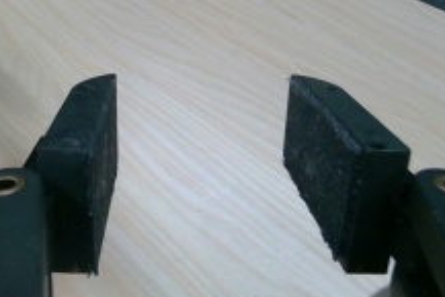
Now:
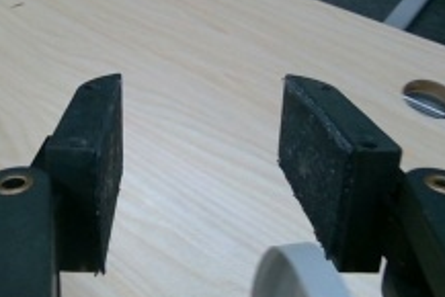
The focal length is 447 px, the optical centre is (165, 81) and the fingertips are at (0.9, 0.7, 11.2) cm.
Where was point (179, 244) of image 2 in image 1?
[243, 241]
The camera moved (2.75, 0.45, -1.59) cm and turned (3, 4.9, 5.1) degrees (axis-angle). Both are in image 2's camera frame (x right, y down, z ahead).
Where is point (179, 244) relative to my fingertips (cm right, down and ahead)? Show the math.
Match in image 1: (243, 241)
Lens distortion: small
Corrected for the turn = (243, 241) rotated by (-3, -4.9, -5.1) degrees = (220, 260)
Shift in x = 220 − 179 = 41 px
Pixels from centre = 220 − 165 = 55 px
Depth = (focal length × move right − pixels from centre × move ahead) ÷ shift = (447 × 2.75 − 55 × (-1.59)) ÷ 41 = (1229.25 − (-87.45)) ÷ 41 = 1316.7 ÷ 41 = 32.1 cm
Right of the camera = (x − centre x) × depth ÷ focal length = (179 − 165) × 32.1 ÷ 447 = 1.0 cm
Down from the camera = (y − centre y) × depth ÷ focal length = (244 − 81) × 32.1 ÷ 447 = 11.7 cm
Offset = (right, down, depth) − fingertips = (1.0, 11.7, 32.1) − (0.9, 0.7, 11.2) = (0.1, 11.0, 20.9) cm
Between the fingers? no
